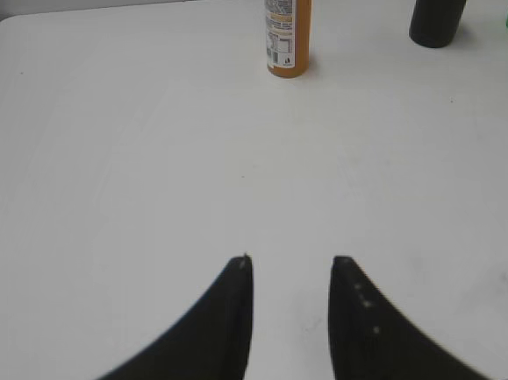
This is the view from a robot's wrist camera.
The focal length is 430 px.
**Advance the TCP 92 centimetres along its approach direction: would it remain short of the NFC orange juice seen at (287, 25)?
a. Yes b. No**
b.

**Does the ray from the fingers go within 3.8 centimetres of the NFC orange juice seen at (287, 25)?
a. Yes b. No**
b.

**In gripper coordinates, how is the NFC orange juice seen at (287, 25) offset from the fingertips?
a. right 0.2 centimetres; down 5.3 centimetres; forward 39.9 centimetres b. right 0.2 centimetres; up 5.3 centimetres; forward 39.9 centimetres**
b.

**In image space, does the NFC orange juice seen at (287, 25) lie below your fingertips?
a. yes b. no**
b.

